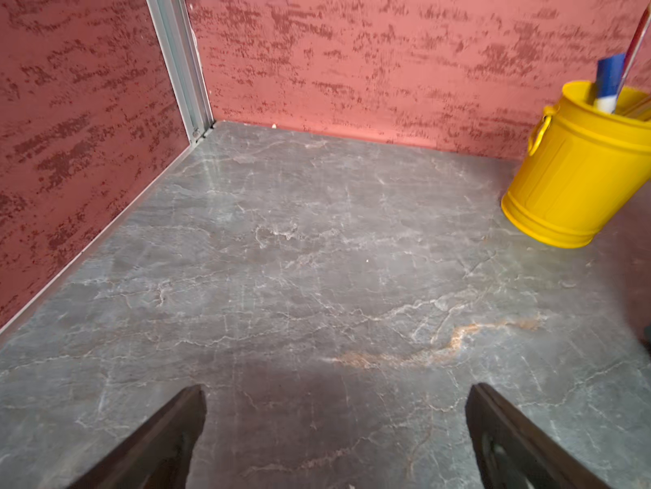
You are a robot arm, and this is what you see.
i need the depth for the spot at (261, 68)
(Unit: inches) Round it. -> Approximately 15 inches
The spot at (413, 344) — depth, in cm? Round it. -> Approximately 20 centimeters
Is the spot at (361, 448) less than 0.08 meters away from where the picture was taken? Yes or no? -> No
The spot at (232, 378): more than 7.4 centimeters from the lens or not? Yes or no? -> Yes
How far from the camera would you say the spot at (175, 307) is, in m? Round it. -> Approximately 0.21 meters
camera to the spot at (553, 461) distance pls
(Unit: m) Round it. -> Approximately 0.06 meters
